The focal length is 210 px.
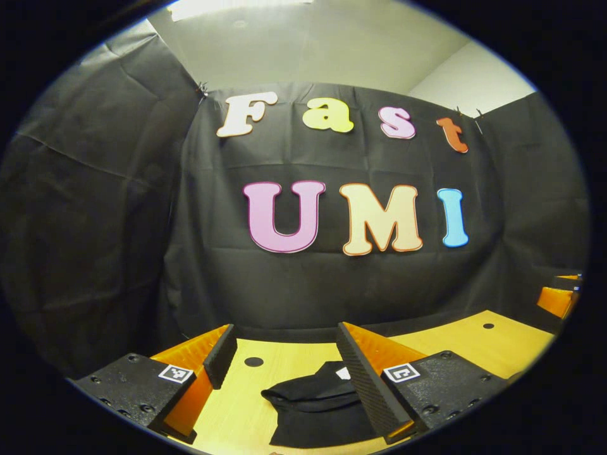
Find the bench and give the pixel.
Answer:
(472, 341)

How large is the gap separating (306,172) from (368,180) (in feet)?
0.801

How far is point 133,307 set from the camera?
0.406 m

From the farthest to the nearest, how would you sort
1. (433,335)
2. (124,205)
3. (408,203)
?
(408,203) > (433,335) > (124,205)

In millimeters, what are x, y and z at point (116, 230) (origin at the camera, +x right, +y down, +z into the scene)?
(-524, 7, 380)

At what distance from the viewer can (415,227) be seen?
697 mm

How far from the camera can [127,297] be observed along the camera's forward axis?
1.277ft

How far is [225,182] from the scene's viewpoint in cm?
75.7

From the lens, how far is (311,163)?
0.741 m

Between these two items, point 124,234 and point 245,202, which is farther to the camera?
point 245,202

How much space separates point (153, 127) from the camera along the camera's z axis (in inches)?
18.93

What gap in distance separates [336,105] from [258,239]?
30.80 inches

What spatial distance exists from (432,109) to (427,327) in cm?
125.3

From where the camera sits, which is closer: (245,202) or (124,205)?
(124,205)

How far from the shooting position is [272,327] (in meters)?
0.697

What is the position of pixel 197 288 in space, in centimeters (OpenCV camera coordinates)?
(-43.9, 29.1, 71.8)

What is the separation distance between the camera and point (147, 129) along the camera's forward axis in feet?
1.474

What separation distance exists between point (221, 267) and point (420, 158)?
0.985 m
